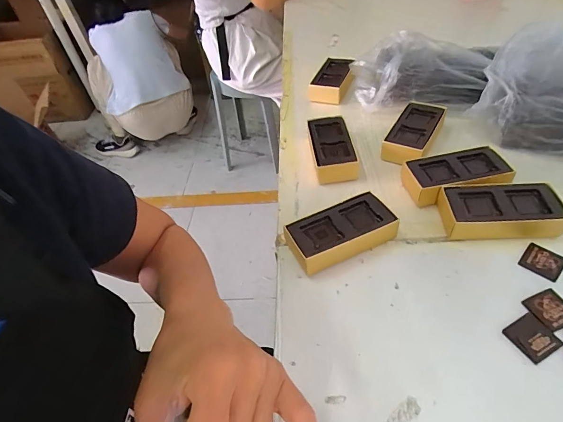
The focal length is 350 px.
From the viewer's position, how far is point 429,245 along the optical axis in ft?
1.25

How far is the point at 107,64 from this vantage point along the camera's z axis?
1.80 meters

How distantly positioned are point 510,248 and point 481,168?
11.2 cm

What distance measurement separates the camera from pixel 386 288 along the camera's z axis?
0.35m

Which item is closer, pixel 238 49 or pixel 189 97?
pixel 238 49

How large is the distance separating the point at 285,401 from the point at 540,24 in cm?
54.3

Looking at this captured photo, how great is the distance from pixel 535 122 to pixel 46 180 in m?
0.53

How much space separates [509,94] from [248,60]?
3.392ft

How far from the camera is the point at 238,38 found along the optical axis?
4.260 feet

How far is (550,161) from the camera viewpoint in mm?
458

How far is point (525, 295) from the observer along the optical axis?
1.093 ft

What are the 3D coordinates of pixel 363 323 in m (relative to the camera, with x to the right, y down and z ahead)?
(0.078, 0.108, 0.332)

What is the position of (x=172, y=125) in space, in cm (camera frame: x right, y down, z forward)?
(-57.3, -44.9, 184.2)

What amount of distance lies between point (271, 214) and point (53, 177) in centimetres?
123.2

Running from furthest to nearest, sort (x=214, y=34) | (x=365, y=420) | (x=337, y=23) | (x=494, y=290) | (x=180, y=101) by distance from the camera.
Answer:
(x=180, y=101) > (x=214, y=34) > (x=337, y=23) > (x=494, y=290) > (x=365, y=420)

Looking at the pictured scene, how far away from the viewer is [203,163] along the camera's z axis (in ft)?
6.09

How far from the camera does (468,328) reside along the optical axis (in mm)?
317

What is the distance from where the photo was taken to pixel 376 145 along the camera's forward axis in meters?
0.51

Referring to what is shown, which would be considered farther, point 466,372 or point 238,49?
point 238,49

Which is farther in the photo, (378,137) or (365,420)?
(378,137)

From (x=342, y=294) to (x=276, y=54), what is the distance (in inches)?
45.65

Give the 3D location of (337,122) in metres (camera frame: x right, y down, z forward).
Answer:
(0.084, -0.133, 0.523)

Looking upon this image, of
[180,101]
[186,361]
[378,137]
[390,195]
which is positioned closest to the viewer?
[186,361]
